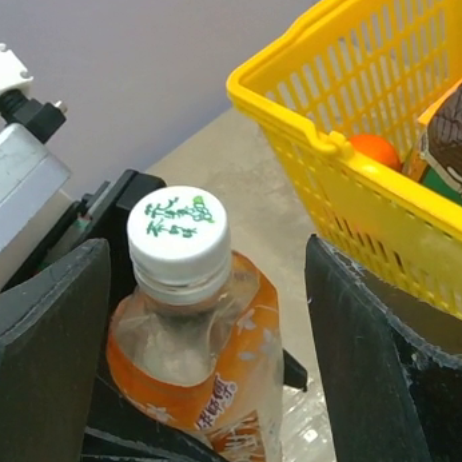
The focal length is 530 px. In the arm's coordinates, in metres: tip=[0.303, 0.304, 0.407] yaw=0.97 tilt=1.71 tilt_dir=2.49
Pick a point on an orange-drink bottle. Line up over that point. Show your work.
Orange-drink bottle: at (196, 381)
Going straight down, the gripper lands at: (204, 248)
Gap right in the image ~ -0.019 m
Gap up in the image ~ -0.015 m
Image right, in the arm's axes = (cos(yaw), sin(yaw)) = (cos(0.97), sin(0.97)) = (0.565, 0.825)
Image up, in the arm's axes = (-sin(yaw), cos(yaw)) = (-0.825, 0.565)
Move = gap right * image right + gap up * image up = -0.019 * (0.565, 0.825) + (-0.015) * (-0.825, 0.565) = (0.002, -0.024) m
New position = tip + move = (0.303, 0.304) + (0.002, -0.024) = (0.305, 0.280) m
Distance to move = sqrt(0.002**2 + (-0.024)**2) = 0.024 m
Already lined up (within 0.02 m)? 0.024 >= 0.02, so no
